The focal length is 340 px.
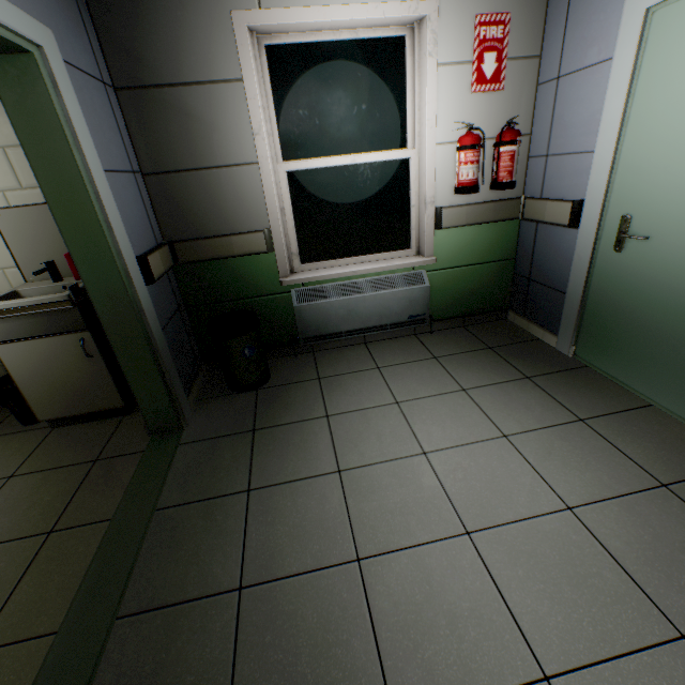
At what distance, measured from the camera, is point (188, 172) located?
246 centimetres

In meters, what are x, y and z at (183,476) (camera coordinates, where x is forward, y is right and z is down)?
(2.00, -0.93, 0.78)

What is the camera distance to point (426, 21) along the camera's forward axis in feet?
7.63

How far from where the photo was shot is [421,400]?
7.91 ft

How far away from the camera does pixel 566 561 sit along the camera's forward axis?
1385 mm

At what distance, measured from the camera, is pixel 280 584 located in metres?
1.41

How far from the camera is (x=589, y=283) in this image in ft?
8.04

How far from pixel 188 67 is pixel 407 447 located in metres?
2.78

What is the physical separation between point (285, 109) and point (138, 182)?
1.18 metres

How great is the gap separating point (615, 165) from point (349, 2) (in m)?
1.99

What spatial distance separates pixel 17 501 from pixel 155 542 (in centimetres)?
101

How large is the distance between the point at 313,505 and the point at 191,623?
65 cm

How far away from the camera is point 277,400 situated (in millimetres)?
2582

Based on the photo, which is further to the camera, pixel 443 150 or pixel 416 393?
pixel 443 150

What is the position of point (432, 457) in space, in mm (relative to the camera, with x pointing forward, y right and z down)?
(1938, 512, 651)

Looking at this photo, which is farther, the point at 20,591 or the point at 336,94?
the point at 336,94

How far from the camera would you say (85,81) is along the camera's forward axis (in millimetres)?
1858

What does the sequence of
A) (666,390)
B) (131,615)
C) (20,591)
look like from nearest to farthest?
1. (131,615)
2. (20,591)
3. (666,390)

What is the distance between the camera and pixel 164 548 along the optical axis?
1607mm

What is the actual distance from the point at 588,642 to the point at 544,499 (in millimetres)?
569

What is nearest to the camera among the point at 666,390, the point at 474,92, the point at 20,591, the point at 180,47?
the point at 20,591

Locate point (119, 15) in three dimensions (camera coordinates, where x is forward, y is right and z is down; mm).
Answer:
(2061, -1343, -1967)

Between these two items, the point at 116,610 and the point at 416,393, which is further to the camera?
the point at 416,393
